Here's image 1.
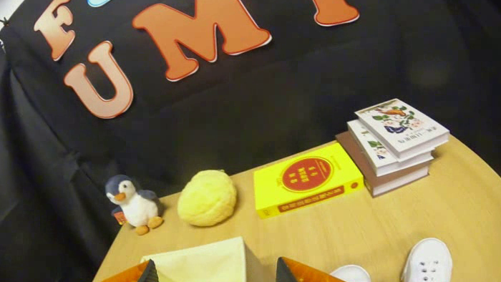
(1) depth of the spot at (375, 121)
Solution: 557 mm
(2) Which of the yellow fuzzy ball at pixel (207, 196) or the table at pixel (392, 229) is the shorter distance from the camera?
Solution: the table
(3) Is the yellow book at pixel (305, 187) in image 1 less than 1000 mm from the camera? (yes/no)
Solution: yes
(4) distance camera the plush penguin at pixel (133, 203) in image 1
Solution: 609 mm
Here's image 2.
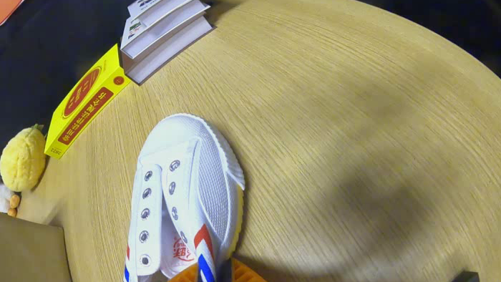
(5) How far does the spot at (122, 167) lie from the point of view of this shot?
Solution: 250 mm
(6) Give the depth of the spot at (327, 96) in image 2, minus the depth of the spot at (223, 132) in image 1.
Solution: -614 mm
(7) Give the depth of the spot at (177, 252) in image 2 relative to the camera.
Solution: 134 mm
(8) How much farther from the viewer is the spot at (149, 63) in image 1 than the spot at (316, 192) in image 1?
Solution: 205 mm
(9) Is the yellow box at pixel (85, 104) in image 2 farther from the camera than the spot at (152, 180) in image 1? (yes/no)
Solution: no
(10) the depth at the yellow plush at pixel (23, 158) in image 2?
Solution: 340 mm
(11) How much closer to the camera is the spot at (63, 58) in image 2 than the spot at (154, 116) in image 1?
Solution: 307 mm
